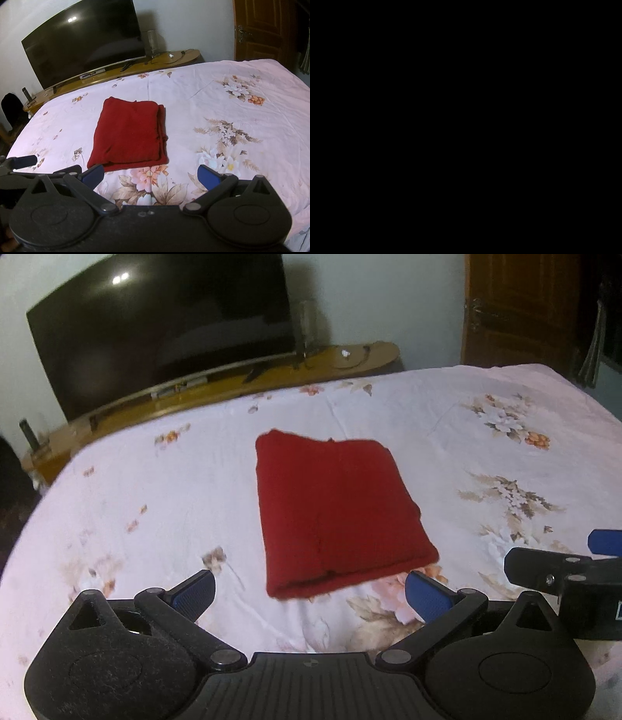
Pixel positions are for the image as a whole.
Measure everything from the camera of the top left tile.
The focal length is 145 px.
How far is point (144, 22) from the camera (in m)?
1.078
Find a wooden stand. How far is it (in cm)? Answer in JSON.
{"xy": [174, 56], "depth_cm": 114.8}
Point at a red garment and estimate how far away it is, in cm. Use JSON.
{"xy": [129, 136], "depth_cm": 39.2}
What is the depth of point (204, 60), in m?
1.347
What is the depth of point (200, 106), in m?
0.498
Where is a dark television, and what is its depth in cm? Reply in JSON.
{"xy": [83, 42], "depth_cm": 96.6}
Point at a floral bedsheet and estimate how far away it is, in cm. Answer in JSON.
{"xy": [222, 97], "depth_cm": 51.5}
